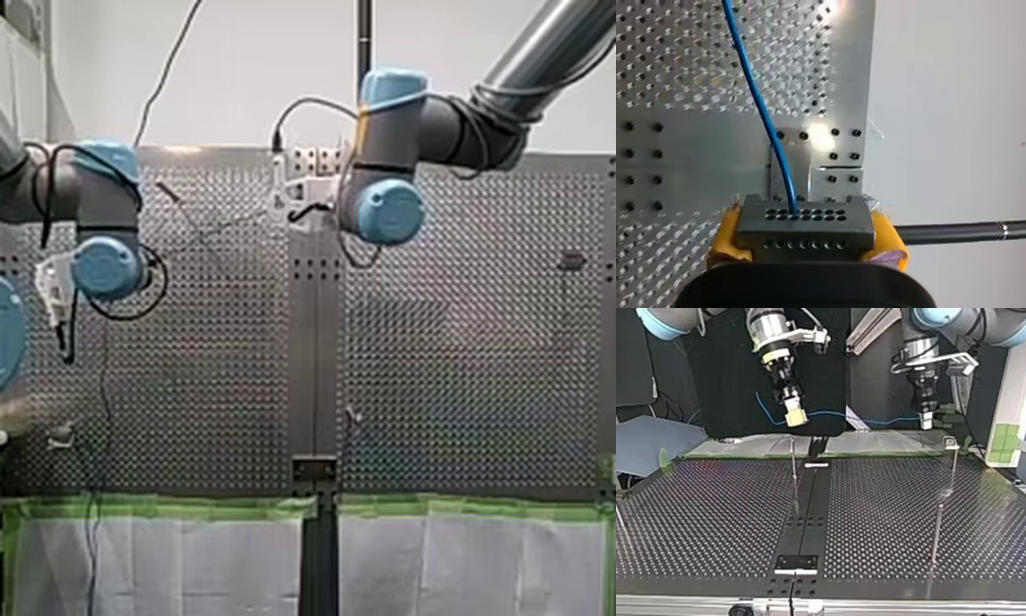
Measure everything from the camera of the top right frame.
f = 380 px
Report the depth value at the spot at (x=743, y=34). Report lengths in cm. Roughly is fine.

45 centimetres.

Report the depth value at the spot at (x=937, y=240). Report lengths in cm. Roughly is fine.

59 centimetres.

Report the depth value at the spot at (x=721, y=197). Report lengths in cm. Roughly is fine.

46 centimetres.

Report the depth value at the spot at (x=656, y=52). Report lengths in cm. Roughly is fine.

42 centimetres.

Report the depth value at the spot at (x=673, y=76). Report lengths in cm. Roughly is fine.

43 centimetres.

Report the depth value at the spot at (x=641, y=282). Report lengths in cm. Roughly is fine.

44 centimetres.

